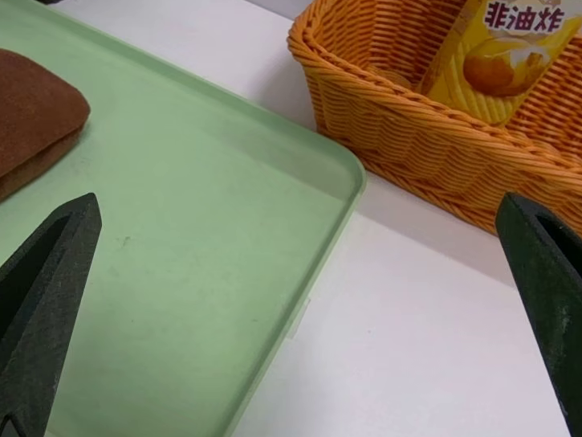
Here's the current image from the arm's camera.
Which lies at a shorter distance from the camera: point x=30, y=350 or point x=56, y=405?
Answer:
point x=30, y=350
closer to camera: point x=279, y=137 or point x=194, y=258?
Answer:
point x=194, y=258
what is distance of point x=116, y=206 to the camera
Answer:
31.6 centimeters
Give me the direct distance from point x=56, y=405 to point x=194, y=258.
Answer:
10.9 centimeters
Tell me the distance from the camera to point x=221, y=85.
Answer:
42.6 centimeters
Point x=74, y=40 is how far from the camera?
Answer:
41.6 centimeters
How much is the distance from point x=116, y=206 to point x=279, y=137?
Answer:
13.5 centimeters
